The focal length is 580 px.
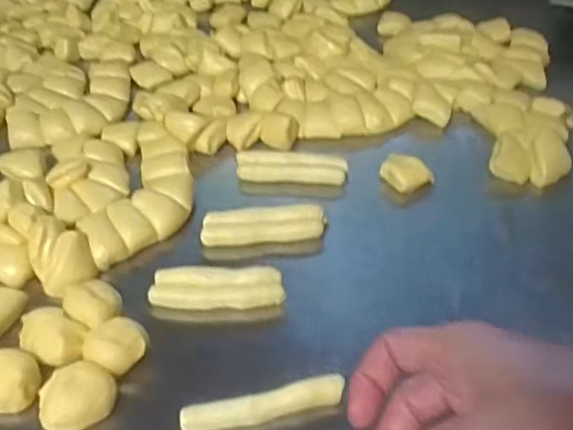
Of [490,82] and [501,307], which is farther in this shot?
[490,82]

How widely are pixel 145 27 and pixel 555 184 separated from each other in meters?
0.54

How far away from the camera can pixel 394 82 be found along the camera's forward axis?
63.7 cm

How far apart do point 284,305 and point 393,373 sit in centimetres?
20.5

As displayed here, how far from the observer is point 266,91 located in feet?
2.10

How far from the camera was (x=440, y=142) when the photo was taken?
1.972ft

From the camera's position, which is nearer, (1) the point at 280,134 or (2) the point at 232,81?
(1) the point at 280,134

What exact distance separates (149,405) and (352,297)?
17.3 cm

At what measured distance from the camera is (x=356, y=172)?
1.845 ft

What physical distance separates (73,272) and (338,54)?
1.301 feet

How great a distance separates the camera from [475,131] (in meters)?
0.61

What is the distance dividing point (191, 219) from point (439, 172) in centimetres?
24.5

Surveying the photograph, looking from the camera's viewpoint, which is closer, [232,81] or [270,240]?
[270,240]

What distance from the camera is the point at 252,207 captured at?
0.52m

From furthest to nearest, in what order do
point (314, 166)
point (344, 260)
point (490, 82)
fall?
point (490, 82) → point (314, 166) → point (344, 260)

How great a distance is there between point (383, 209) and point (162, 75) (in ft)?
1.09

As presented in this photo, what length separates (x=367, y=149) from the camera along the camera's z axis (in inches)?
23.20

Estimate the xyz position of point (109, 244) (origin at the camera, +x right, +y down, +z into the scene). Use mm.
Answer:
(-149, 25, 490)

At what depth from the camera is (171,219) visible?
51.6 centimetres

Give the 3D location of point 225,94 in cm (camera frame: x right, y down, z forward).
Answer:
(-6.9, -13.6, 65.4)

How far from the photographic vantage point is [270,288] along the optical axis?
1.495 ft

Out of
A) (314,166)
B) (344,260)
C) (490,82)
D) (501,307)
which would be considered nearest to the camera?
(501,307)

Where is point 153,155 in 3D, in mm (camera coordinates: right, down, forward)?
(-133, -60, 578)
